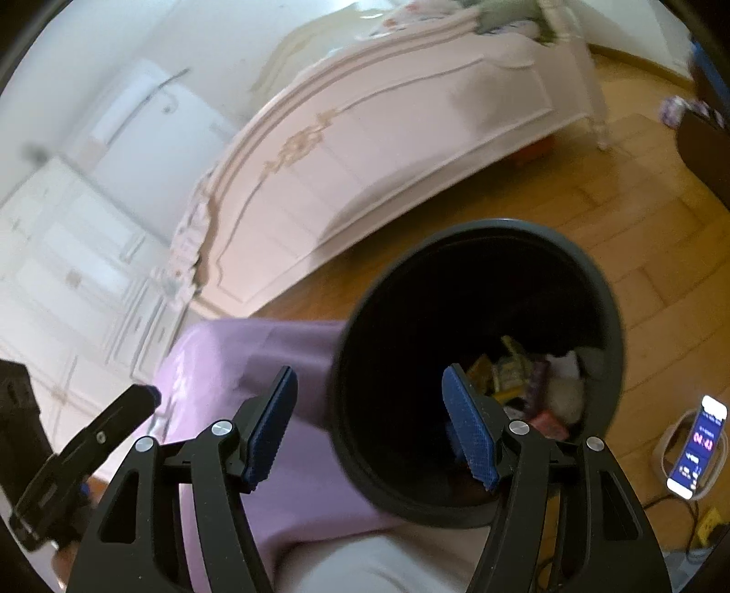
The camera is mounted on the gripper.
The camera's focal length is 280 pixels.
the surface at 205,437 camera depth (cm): 7
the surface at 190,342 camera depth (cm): 34
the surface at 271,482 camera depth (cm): 16
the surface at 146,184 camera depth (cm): 200
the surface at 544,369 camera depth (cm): 31
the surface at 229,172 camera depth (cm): 76
